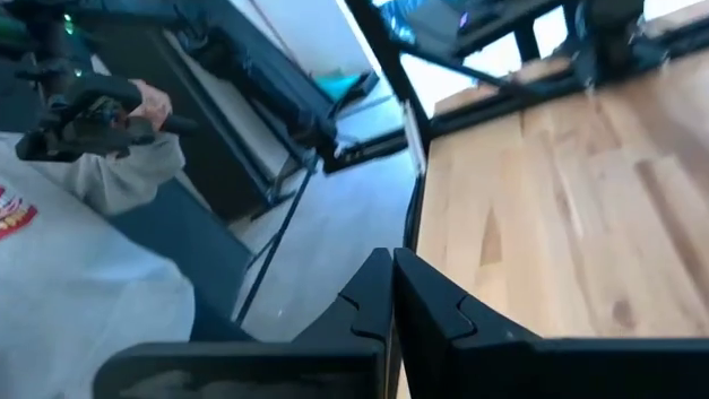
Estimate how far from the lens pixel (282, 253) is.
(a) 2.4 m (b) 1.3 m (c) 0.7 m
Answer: a
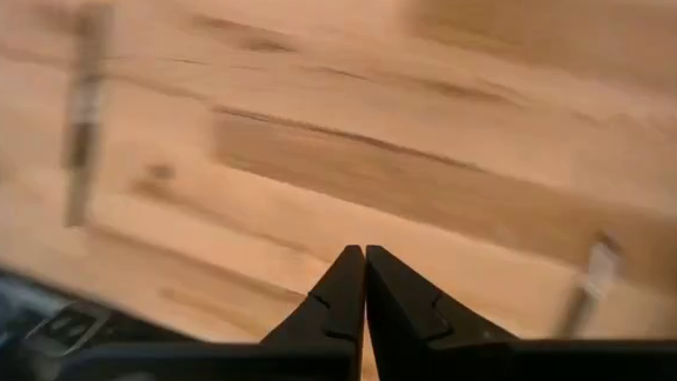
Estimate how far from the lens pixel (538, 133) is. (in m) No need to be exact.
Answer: 0.2 m
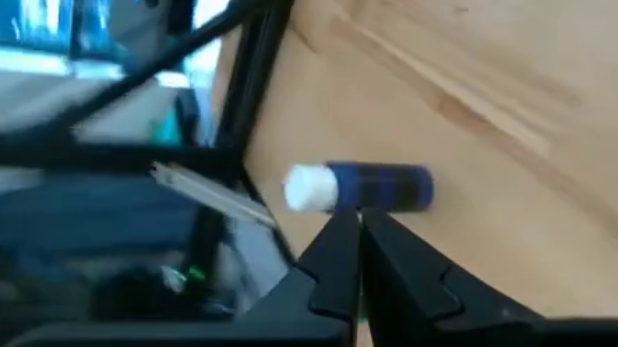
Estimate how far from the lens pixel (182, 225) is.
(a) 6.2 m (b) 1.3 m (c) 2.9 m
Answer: c
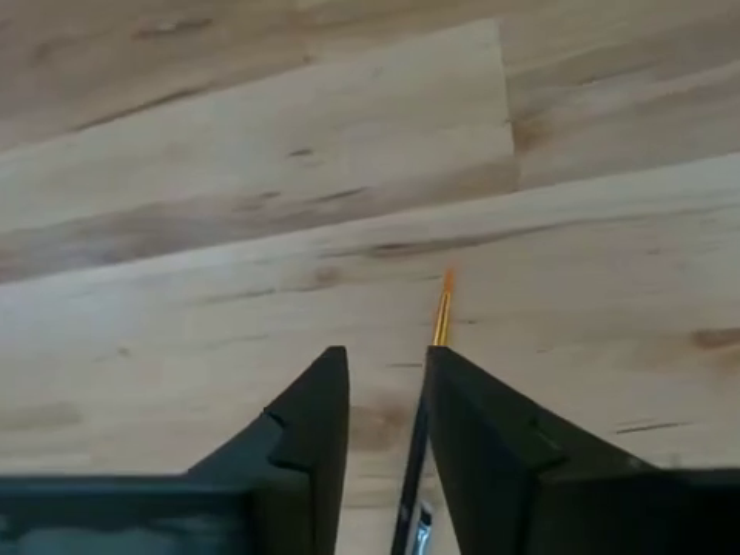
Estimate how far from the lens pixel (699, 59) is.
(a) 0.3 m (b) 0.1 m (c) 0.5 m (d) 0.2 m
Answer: b
